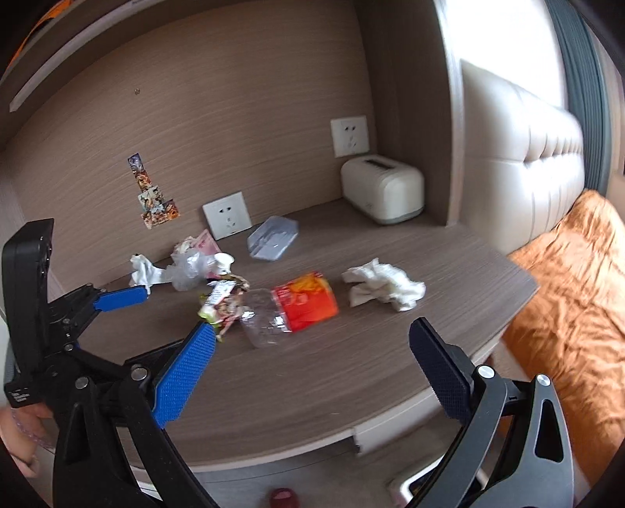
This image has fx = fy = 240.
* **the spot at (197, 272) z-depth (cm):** 35.7
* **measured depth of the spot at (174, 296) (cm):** 36.3
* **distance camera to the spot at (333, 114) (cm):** 43.8
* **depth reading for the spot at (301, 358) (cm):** 24.1
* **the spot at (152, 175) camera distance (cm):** 38.0
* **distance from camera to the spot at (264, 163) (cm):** 45.2
